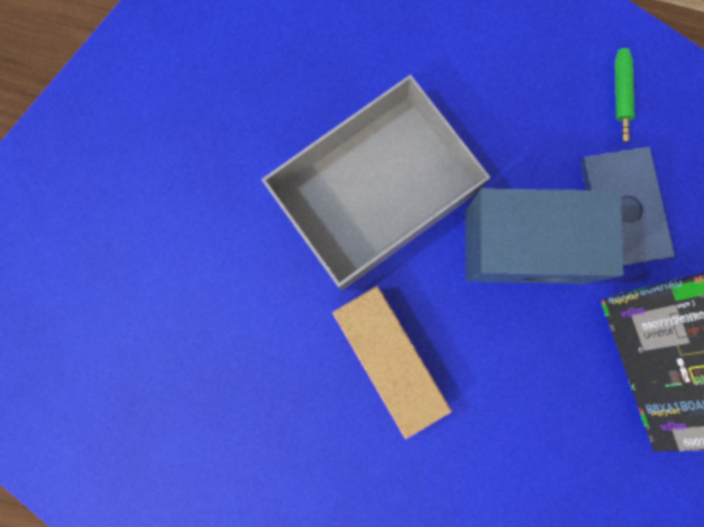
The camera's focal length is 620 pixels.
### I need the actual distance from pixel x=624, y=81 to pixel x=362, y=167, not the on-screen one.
16 centimeters

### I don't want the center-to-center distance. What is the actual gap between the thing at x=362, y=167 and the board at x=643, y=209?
6 centimeters

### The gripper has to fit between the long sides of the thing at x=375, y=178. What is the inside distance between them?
7 centimeters

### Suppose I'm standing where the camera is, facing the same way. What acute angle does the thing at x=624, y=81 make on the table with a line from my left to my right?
88 degrees

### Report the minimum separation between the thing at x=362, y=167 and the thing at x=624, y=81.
9 centimeters

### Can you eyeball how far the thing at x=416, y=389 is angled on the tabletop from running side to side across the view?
60 degrees

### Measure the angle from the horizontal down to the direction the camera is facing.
84 degrees

